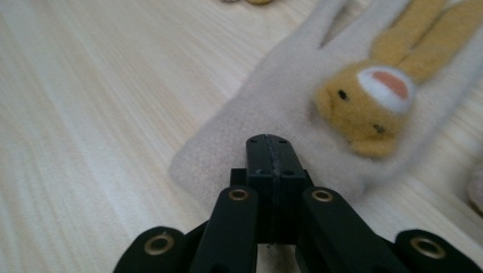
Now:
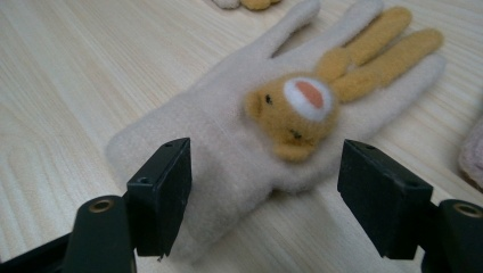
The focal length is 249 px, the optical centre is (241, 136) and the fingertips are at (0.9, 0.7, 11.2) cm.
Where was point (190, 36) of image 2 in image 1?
[185, 32]
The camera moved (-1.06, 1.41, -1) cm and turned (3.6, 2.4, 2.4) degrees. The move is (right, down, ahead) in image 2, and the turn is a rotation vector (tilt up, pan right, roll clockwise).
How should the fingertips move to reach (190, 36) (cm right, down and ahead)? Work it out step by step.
Same point in image 1: (185, 32)
Lens distortion: small
Without the rotation = (185, 32) rotated by (-3.6, -2.4, -2.4) degrees = (171, 52)
Disparity in x = 171 - 190 = -19 px
Pixels from centre = 171 - 241 = -70 px
Depth = (focal length * move right - pixels from centre * move ahead) / disparity = (249 * (-1.06) - (-70) * (-1)) / (-19) = (-263.94 - 70) / (-19) = -333.94 / (-19) = 17.6 cm
Right of the camera = (x - centre x) * depth / focal length = (190 - 241) * 17.6 / 249 = -3.6 cm
Down from the camera = (y - centre y) * depth / focal length = (36 - 136) * 17.6 / 249 = -7.1 cm
Offset = (right, down, depth) - fingertips = (-3.6, -7.1, 17.6) - (0.9, 0.7, 11.2) = (-4.5, -7.8, 6.4) cm
Would closing now pinch that exact spot? no
